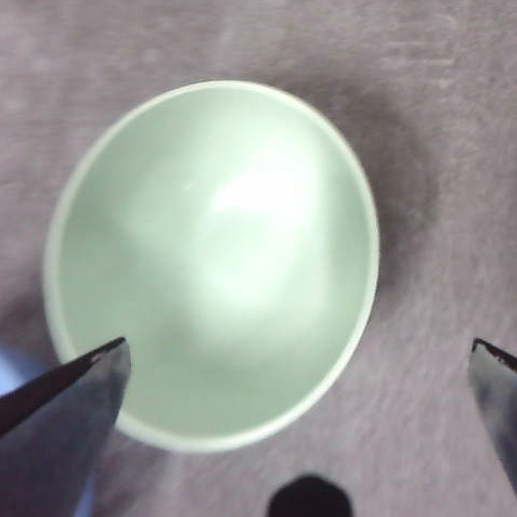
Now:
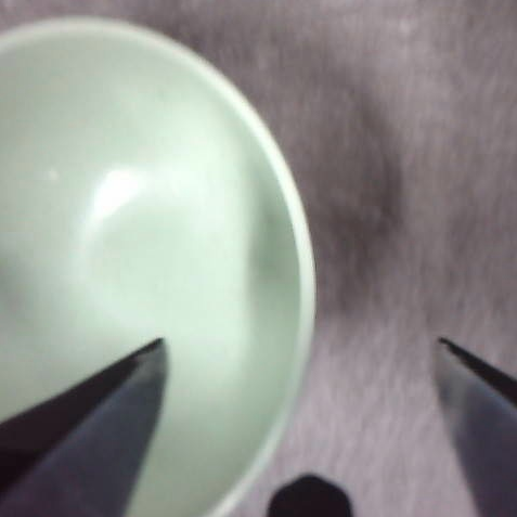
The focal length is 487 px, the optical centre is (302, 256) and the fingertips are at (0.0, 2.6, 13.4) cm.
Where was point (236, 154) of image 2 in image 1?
[326, 172]
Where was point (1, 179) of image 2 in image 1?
[148, 185]
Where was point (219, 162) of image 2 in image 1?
[310, 177]
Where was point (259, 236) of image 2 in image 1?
[339, 230]
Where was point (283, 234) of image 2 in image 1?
[358, 229]
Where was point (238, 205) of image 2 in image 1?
[322, 208]
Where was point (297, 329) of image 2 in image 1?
[362, 300]
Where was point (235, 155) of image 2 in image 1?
[325, 173]
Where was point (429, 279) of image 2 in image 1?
[458, 263]
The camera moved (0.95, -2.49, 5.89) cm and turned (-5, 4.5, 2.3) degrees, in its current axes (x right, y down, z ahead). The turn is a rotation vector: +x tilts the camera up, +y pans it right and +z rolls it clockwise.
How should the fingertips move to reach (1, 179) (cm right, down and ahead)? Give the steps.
In image 1: (148, 185)
Lens distortion: small
With the camera's turn undone = (148, 185) rotated by (5, -4.5, -2.3) degrees = (98, 146)
Parallax in x = 98 - 1 = 97 px
Pixels from centre = 98 - 302 = -204 px
Depth = (focal length × move right - pixels from centre × move ahead) / parallax = (487 × 0.95 - (-204) × 5.89) / 97 = (462.65 - (-1201.56)) / 97 = 1664.21 / 97 = 17.2 cm
Right of the camera = (x - centre x) × depth / focal length = (1 - 302) × 17.2 / 487 = -10.6 cm
Down from the camera = (y - centre y) × depth / focal length = (179 - 256) × 17.2 / 487 = -2.7 cm
Offset = (right, down, depth) - fingertips = (-10.6, -2.7, 17.2) - (0.0, 2.6, 13.4) = (-10.6, -5.3, 3.8) cm
Between the fingers? no
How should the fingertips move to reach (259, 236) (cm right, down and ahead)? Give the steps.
In image 1: (339, 230)
Lens distortion: small
With the camera's turn undone = (339, 230) rotated by (5, -4.5, -2.3) degrees = (299, 186)
Parallax in y = 186 - 236 = -50 px
Pixels from centre = 186 - 256 = -70 px
Depth = (focal length × move down - pixels from centre × move ahead) / parallax = (487 × (-2.49) - (-70) × 5.89) / (-50) = (-1212.63 - (-412.3)) / (-50) = -800.33 / (-50) = 16.0 cm
Right of the camera = (x - centre x) × depth / focal length = (259 - 302) × 16.0 / 487 = -1.4 cm
Down from the camera = (y - centre y) × depth / focal length = (236 - 256) × 16.0 / 487 = -0.7 cm
Offset = (right, down, depth) - fingertips = (-1.4, -0.7, 16.0) - (0.0, 2.6, 13.4) = (-1.4, -3.3, 2.6) cm
Between the fingers? no
